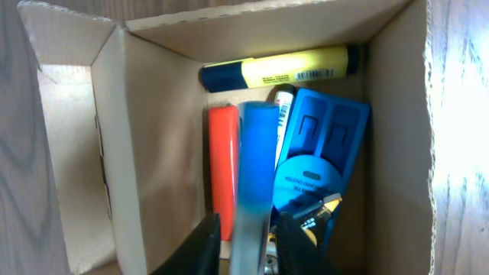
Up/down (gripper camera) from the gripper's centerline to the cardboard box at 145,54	up
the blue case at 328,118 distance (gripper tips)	11.7 cm
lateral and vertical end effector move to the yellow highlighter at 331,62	right: 6.0 cm / up: 4.4 cm
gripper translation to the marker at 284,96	right: 2.9 cm / up: 1.8 cm / forward: 11.0 cm
